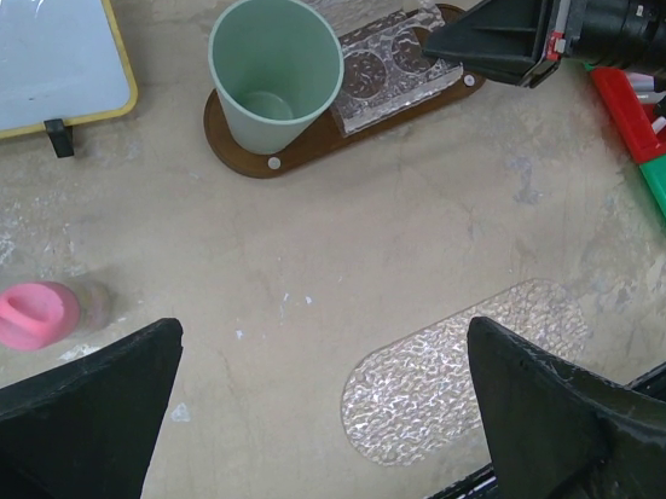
Q1. Give an estimate of the distance between pixel x=330, y=392 and pixel x=485, y=253.
A) 0.38 metres
B) 0.65 metres
C) 0.13 metres
D) 0.22 metres
A1. D) 0.22 metres

Q2. how far away is pixel x=358, y=493 from pixel x=601, y=372
A) 0.31 metres
B) 0.18 metres
A2. A) 0.31 metres

Q3. So how far away from us is pixel x=358, y=493 in this picture?
A) 0.13 metres
B) 0.24 metres
C) 0.45 metres
D) 0.84 metres
A3. C) 0.45 metres

Q4. Straight-line distance, pixel x=119, y=191 to pixel x=490, y=342?
A) 0.38 metres
B) 0.69 metres
A4. A) 0.38 metres

Q5. What's the depth to pixel x=485, y=253?
A) 0.16 metres
B) 0.29 metres
C) 0.50 metres
A5. C) 0.50 metres

Q6. Need to know how much deeper pixel x=119, y=191 is than pixel x=490, y=342.
A) 0.30 metres
B) 0.15 metres
C) 0.08 metres
A6. A) 0.30 metres

Q7. What distance separates pixel x=601, y=372 from the camera?
A) 0.83 metres
B) 0.52 metres
A7. B) 0.52 metres

